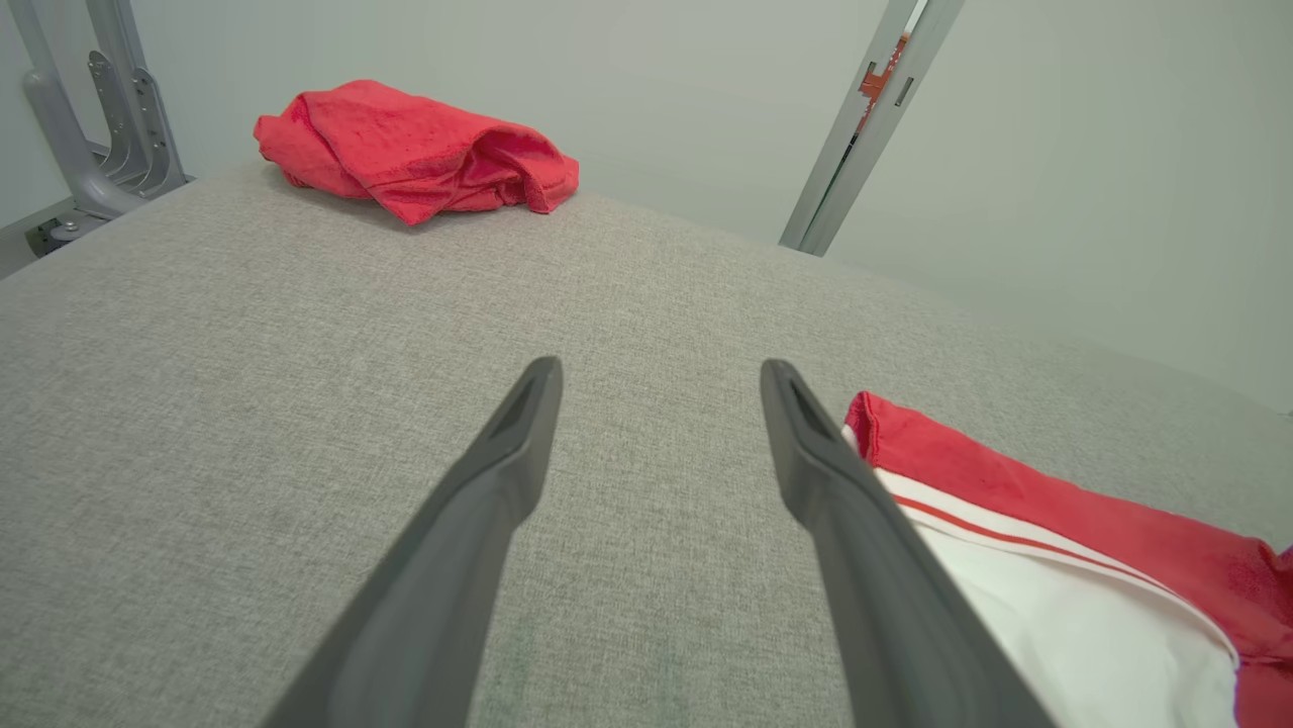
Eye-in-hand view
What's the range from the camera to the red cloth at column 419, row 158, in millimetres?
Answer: 285
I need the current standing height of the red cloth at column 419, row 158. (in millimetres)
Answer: 51
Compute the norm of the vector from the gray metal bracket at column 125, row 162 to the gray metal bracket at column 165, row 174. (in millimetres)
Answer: 52
